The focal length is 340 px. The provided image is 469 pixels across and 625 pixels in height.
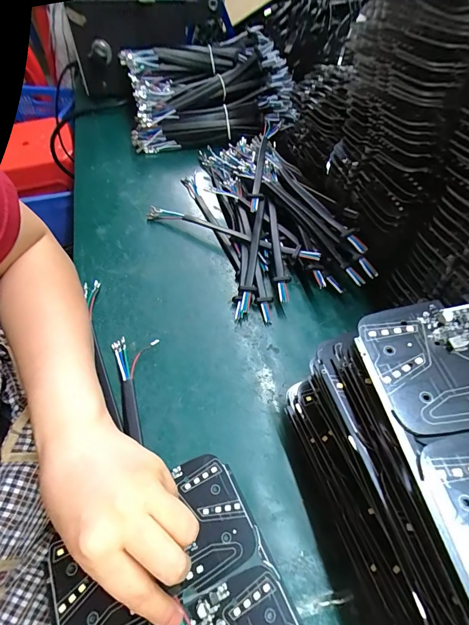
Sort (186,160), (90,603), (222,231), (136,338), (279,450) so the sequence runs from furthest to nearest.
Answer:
(186,160), (222,231), (136,338), (279,450), (90,603)

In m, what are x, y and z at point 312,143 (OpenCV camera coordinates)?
(0.104, -0.224, 0.456)

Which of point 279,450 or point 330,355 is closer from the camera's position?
point 330,355

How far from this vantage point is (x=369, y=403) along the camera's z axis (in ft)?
0.660

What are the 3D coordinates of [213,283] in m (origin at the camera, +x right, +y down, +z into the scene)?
(-0.024, -0.032, 0.381)

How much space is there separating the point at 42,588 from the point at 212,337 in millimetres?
276

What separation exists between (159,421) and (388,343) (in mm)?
189

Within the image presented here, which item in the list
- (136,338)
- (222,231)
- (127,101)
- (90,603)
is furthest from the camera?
(127,101)

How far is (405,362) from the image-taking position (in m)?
0.196

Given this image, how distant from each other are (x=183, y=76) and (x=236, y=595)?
0.637 meters

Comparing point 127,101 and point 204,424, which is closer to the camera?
point 204,424

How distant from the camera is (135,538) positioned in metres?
0.188

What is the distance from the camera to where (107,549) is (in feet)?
0.588

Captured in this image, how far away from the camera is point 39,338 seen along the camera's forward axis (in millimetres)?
270

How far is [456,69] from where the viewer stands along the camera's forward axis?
0.250 meters

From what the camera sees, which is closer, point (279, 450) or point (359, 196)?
point (279, 450)

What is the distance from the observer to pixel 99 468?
20.8cm

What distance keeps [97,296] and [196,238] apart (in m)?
0.135

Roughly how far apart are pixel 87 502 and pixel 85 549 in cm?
2.2

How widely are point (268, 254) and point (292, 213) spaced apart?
0.188 feet

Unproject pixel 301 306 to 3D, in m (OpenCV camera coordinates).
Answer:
(0.071, -0.007, 0.362)

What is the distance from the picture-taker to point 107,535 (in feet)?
0.593

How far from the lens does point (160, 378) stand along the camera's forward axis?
0.310 metres
